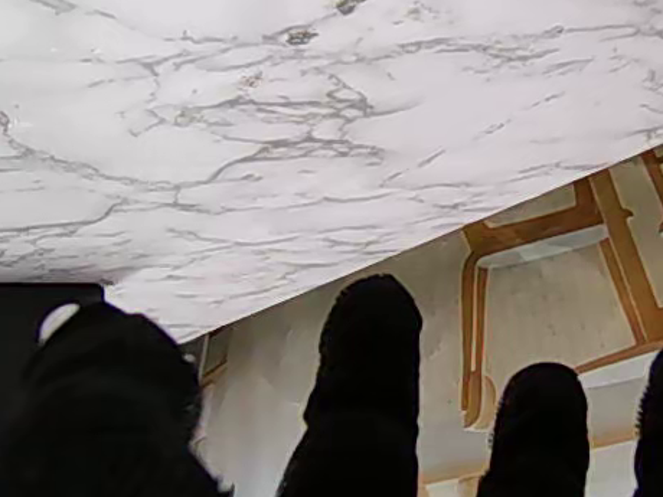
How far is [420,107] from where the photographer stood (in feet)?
1.078

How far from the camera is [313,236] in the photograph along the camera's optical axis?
19.84 inches

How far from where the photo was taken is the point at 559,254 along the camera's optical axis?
25.48 inches

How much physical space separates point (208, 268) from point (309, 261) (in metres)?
0.071

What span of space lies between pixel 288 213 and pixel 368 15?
0.207m

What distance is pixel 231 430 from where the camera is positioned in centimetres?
85.8

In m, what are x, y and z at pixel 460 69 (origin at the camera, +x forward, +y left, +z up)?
(0.299, -0.050, 0.068)

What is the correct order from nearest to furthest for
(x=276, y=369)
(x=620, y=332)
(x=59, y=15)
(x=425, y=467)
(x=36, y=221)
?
(x=59, y=15) → (x=36, y=221) → (x=620, y=332) → (x=425, y=467) → (x=276, y=369)

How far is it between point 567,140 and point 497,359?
0.303 m

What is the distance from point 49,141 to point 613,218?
0.451m

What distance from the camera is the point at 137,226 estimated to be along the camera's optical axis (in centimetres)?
42.1

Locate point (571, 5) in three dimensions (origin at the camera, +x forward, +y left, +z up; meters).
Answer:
(0.260, -0.082, 0.083)

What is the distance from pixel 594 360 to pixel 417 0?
44.2cm

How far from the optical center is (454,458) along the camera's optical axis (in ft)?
2.218

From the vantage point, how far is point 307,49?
0.266 meters

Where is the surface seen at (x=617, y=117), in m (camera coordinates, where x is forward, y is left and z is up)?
(0.383, -0.146, 0.067)

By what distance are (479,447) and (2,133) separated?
1.594 ft

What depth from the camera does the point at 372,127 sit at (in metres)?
0.342

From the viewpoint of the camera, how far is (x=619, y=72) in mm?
328

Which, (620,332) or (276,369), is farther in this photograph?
(276,369)

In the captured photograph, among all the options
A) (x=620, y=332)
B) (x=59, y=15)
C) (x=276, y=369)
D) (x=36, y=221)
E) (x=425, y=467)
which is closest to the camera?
(x=59, y=15)
